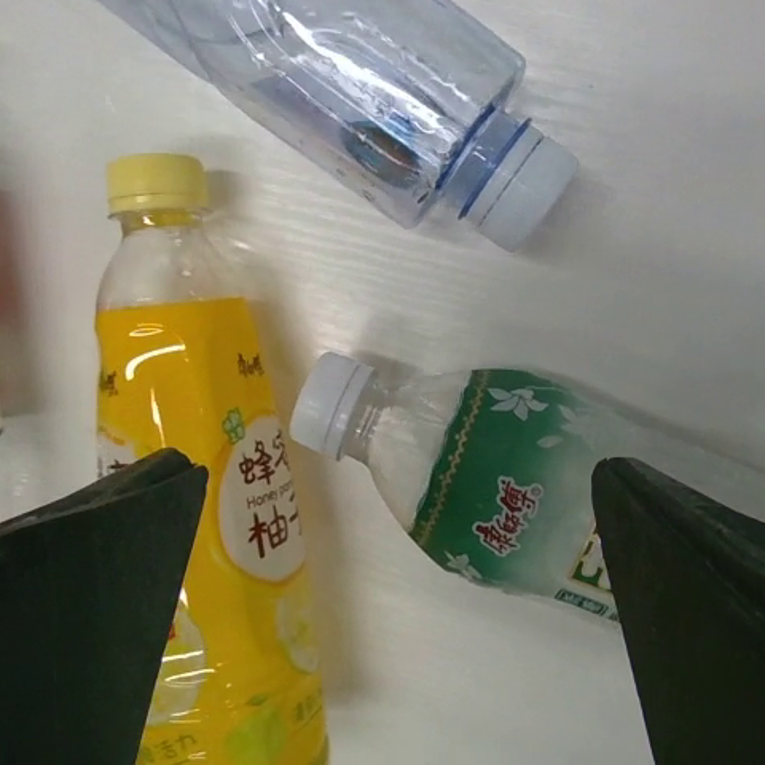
Does a push to the right in the image carry the white cap at 338,378 away from or toward the yellow cap at 155,182?

away from

Starting at the yellow cap at 155,182 in the picture, which direction, right or left, leads horizontally to the white cap at 338,378?

right

